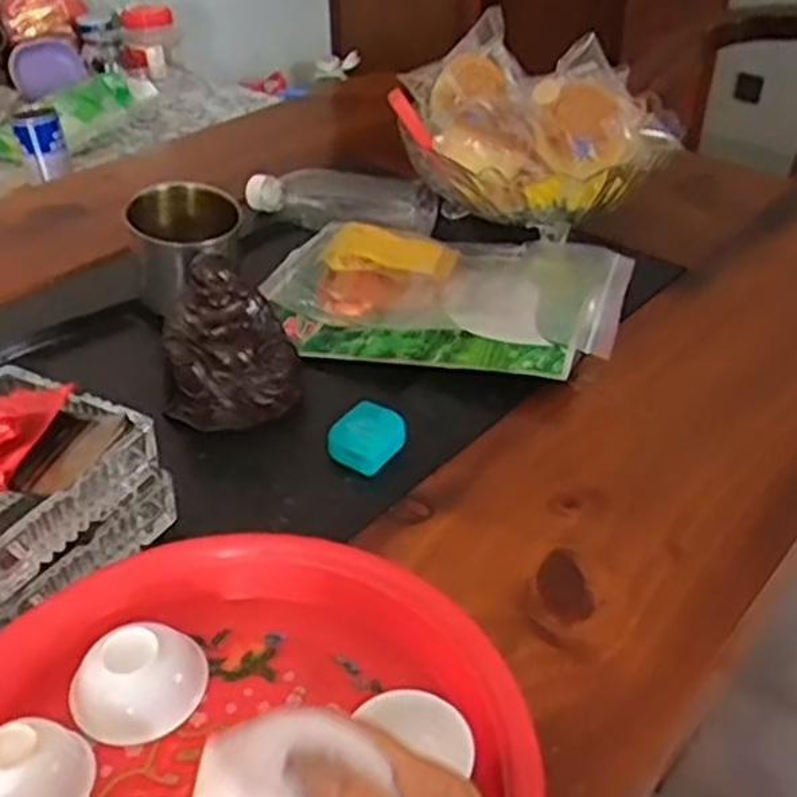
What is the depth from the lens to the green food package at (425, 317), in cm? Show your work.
Opposite edges: (261, 287), (620, 315)
Real span parallel to the image plane ≈ 28.2 cm
Span in pixels = √((620 − 261)² + (315 − 287)²) = 360 px
Focal length ≈ 850 px
Depth = focal length × real span ÷ span in pixels = 850 × 28.2 ÷ 360 = 66.6 cm
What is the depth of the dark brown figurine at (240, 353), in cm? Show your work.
Opposite edges: (219, 254), (219, 431)
Real span parallel to the image plane ≈ 11.9 cm
Span in pixels = 431 − 254 = 177 px
Depth = focal length × real span ÷ span in pixels = 850 × 11.9 ÷ 177 = 57.1 cm
